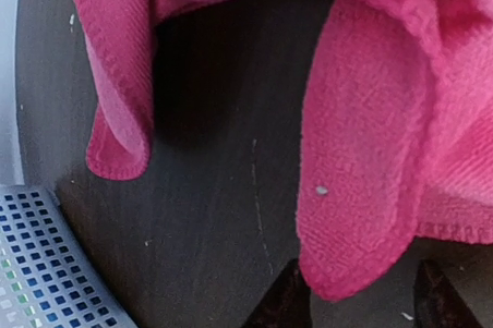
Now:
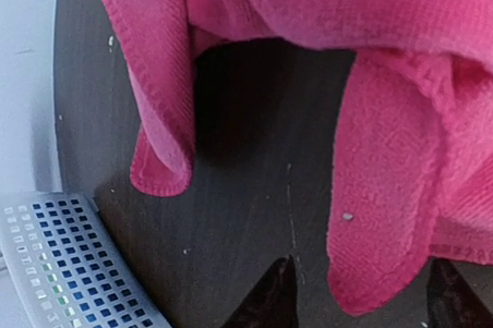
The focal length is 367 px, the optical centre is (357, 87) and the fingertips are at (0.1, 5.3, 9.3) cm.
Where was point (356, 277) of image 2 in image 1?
[332, 258]
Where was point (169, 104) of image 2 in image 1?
[125, 70]
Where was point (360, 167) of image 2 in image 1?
[334, 134]
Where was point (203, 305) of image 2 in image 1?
[167, 301]
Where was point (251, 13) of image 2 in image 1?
out of view
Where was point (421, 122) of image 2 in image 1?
[404, 76]
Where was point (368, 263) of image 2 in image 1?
[345, 241]
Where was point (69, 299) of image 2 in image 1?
[28, 297]
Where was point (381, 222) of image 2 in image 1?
[359, 195]
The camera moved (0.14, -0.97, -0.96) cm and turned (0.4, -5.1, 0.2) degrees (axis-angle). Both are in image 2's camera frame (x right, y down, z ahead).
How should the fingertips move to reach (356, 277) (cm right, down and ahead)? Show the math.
Same point in image 1: (332, 258)
Lens distortion: too large to triangulate
Estimated depth ≈ 9.0 cm
Right of the camera ≈ 0.0 cm
Down from the camera ≈ 5.1 cm
From the fingertips = (right, down, depth) − fingertips = (0.0, 5.1, 9.0) − (0.1, 5.3, 9.3) = (-0.1, -0.2, -0.3) cm
Between the fingers? yes
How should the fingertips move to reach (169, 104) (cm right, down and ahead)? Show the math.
Same point in image 1: (125, 70)
Lens distortion: too large to triangulate
Estimated depth ≈ 11.3 cm
Right of the camera ≈ -6.3 cm
Down from the camera ≈ 0.6 cm
From the fingertips = (right, down, depth) − fingertips = (-6.3, 0.6, 11.3) − (0.1, 5.3, 9.3) = (-6.4, -4.7, 2.0) cm
Between the fingers? no
